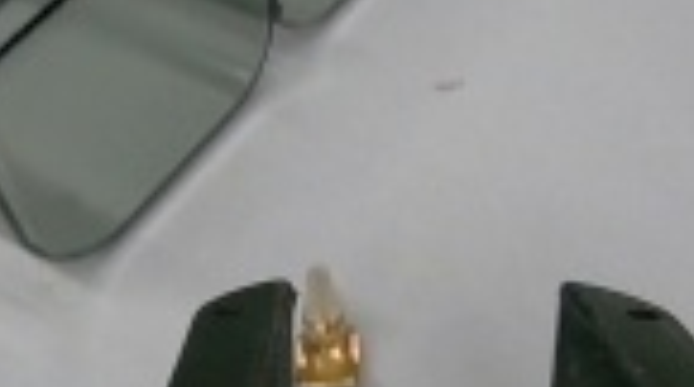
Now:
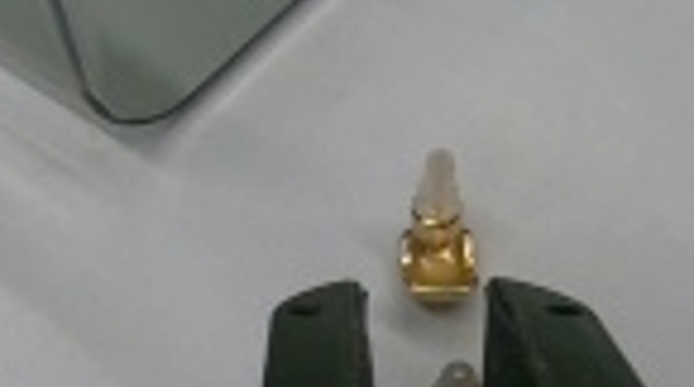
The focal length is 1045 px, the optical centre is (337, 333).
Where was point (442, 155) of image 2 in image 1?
[320, 268]
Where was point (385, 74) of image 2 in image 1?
[289, 193]
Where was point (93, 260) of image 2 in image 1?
[41, 379]
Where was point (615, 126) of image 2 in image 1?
[488, 224]
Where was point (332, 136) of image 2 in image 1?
[244, 253]
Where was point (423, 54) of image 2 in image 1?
[322, 173]
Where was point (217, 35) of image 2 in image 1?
[138, 176]
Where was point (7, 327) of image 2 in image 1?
out of view
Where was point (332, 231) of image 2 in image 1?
hidden
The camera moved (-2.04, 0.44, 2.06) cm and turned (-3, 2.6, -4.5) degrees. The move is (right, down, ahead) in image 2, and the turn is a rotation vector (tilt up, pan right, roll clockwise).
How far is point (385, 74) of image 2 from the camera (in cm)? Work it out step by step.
Same point in image 1: (289, 193)
Lens distortion: small
With the camera's turn undone = (289, 193) rotated by (3, -2.6, 4.5) degrees = (254, 131)
Parallax in x = 254 - 385 = -131 px
Pixels from centre = 254 - 337 = -83 px
Depth = (focal length × move right - pixels from centre × move ahead) / parallax = (1045 × (-2.04) - (-83) × 2.06) / (-131) = (-2131.8 - (-170.98)) / (-131) = -1960.82 / (-131) = 15.0 cm
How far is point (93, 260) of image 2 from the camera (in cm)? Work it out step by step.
Same point in image 1: (41, 379)
Lens distortion: small
With the camera's turn undone = (41, 379) rotated by (3, -2.6, 4.5) degrees = (-11, 299)
Parallax in x = -11 - 93 = -104 px
Pixels from centre = -11 - 337 = -348 px
Depth = (focal length × move right - pixels from centre × move ahead) / parallax = (1045 × (-2.04) - (-348) × 2.06) / (-104) = (-2131.8 - (-716.88)) / (-104) = -1414.92 / (-104) = 13.6 cm
